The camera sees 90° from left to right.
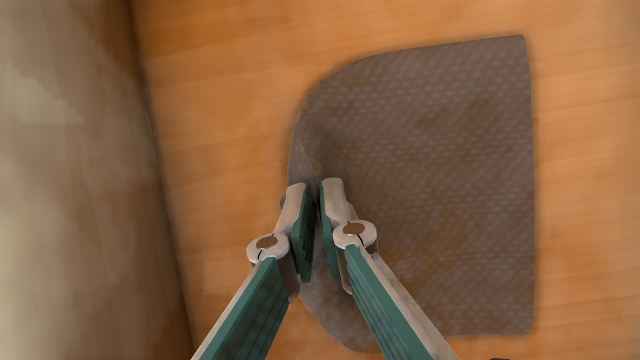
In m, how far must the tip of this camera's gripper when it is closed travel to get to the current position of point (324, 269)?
0.031

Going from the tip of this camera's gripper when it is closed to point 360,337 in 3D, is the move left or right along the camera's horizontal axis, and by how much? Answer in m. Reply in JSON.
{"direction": "right", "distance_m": 0.025}

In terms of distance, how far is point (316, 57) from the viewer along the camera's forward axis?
231 mm

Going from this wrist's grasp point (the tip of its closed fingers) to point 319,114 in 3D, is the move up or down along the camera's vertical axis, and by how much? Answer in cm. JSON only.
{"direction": "up", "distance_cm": 6.0}

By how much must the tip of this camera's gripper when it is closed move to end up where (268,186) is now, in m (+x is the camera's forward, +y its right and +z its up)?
(0.068, -0.037, 0.013)

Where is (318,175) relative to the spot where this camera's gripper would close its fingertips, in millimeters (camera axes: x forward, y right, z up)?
(14, 0, 20)

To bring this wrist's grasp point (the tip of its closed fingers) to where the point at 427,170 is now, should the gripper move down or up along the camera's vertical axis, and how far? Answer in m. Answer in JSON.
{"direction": "up", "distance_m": 0.024}

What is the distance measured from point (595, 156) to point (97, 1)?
34.9 cm

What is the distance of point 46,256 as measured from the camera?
142 mm

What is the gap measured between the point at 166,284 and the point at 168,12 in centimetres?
19.7

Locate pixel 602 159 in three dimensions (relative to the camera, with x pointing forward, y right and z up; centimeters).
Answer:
(22.6, 19.9, 1.4)

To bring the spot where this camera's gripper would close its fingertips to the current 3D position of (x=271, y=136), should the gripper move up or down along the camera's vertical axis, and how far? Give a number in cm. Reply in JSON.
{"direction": "up", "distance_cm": 5.0}

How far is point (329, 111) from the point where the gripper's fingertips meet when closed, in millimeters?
76

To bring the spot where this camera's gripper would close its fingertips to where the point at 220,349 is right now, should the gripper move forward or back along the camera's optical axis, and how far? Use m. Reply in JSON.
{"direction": "back", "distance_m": 0.088}

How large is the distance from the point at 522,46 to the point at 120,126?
270 millimetres

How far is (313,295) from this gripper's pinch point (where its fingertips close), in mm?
47

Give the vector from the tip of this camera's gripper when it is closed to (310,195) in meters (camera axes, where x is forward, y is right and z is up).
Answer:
(0.010, -0.004, 0.009)

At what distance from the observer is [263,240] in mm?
127

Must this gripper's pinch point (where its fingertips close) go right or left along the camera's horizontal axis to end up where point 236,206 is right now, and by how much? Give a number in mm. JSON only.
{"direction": "left", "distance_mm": 62}

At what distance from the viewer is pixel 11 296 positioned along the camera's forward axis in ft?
0.412
